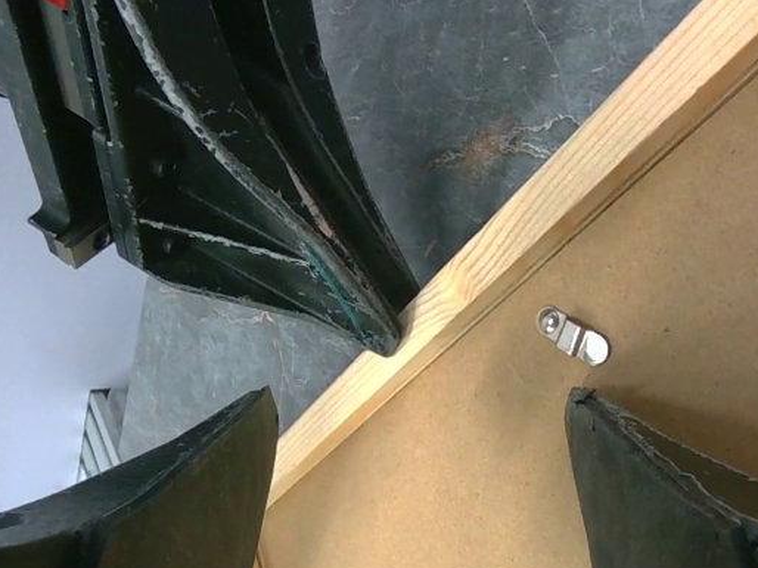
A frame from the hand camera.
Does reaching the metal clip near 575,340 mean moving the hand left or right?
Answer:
right
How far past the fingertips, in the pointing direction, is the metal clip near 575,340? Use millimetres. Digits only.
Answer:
16
